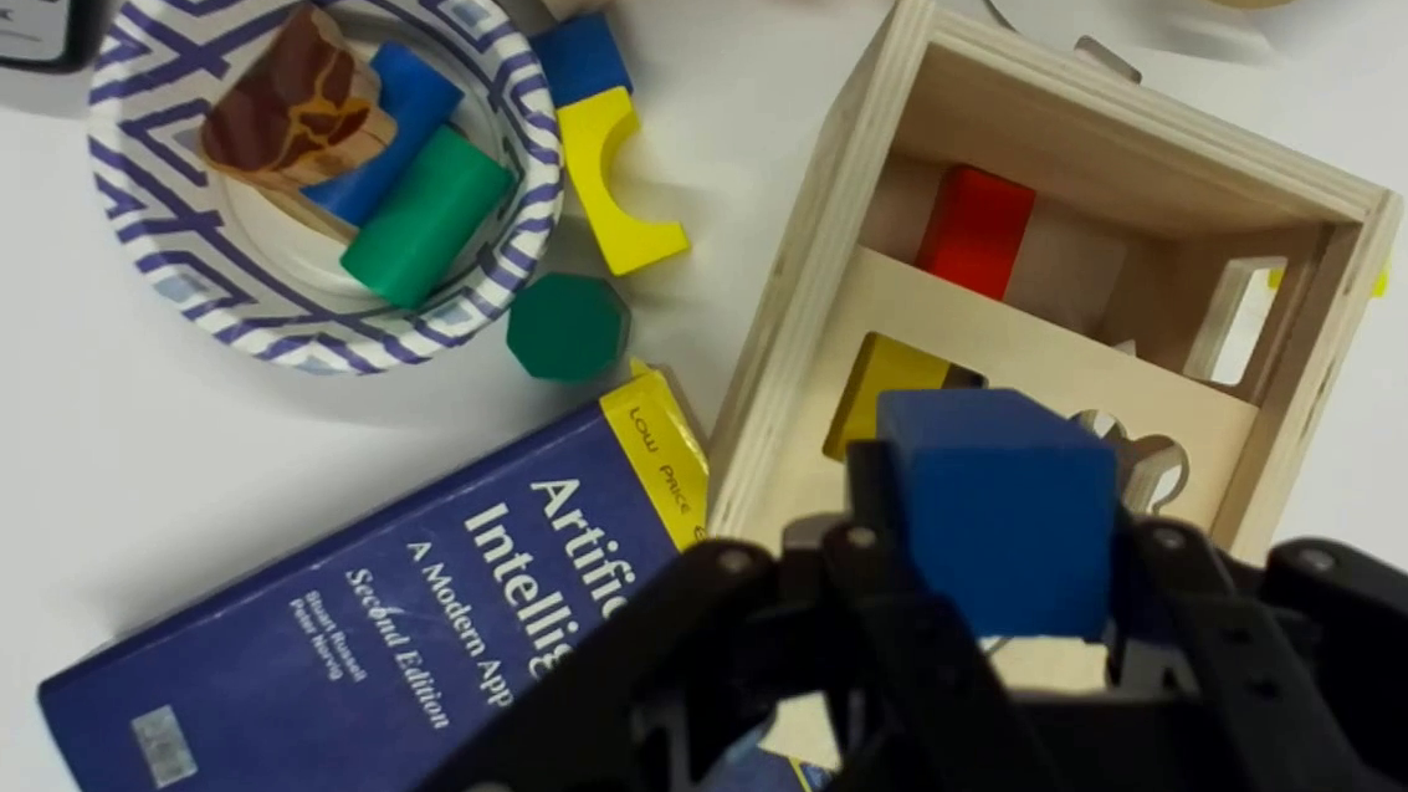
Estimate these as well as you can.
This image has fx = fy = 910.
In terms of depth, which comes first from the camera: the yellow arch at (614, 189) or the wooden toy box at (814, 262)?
The wooden toy box.
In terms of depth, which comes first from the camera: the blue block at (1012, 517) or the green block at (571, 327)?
The blue block.
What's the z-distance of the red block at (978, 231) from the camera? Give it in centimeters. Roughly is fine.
About 31 cm.
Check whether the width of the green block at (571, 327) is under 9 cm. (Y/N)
Y.
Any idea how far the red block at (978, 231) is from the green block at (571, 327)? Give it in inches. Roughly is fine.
About 6 in.
